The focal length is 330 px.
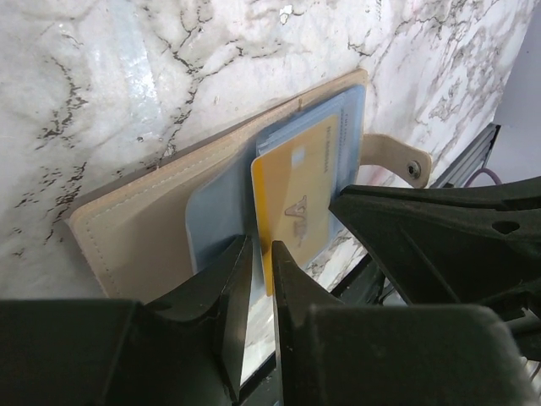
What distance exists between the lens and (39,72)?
0.074 meters

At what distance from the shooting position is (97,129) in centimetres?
8.9

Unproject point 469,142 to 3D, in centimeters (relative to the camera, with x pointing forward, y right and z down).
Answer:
(48.3, 29.0, -9.5)

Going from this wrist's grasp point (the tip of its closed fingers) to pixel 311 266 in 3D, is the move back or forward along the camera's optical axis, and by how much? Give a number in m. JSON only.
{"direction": "forward", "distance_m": 0.084}

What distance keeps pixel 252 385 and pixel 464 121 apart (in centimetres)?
38.4

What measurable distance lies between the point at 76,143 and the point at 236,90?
0.057m

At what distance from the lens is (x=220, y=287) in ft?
0.294

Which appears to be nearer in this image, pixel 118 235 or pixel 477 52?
pixel 118 235

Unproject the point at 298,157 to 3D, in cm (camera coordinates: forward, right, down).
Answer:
(14.6, 1.1, -2.2)

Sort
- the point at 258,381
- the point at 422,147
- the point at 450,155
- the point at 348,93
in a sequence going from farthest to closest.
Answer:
the point at 450,155, the point at 422,147, the point at 258,381, the point at 348,93

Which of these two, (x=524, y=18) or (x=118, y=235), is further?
(x=524, y=18)

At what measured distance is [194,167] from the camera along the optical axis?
0.111 meters

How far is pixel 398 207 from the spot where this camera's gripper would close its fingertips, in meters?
0.072

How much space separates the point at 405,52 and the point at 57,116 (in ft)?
0.665

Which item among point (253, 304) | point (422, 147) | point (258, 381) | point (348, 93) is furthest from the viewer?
point (422, 147)

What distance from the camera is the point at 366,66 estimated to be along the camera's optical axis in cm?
18.0

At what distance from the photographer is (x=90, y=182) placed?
0.306 ft

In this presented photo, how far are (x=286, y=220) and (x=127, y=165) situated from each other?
0.080 m

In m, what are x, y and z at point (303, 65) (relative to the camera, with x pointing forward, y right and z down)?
(0.141, 0.013, -0.061)

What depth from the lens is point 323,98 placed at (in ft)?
0.525

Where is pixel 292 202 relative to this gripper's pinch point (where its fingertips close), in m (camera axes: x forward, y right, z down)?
(0.007, 0.015, -0.021)

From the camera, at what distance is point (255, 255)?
0.516ft

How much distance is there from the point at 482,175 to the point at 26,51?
2.423ft

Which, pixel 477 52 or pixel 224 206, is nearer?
pixel 224 206

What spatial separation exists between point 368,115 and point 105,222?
0.165m

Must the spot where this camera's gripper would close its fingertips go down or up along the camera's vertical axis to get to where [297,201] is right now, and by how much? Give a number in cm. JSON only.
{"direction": "up", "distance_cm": 2.1}

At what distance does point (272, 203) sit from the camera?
0.144 m
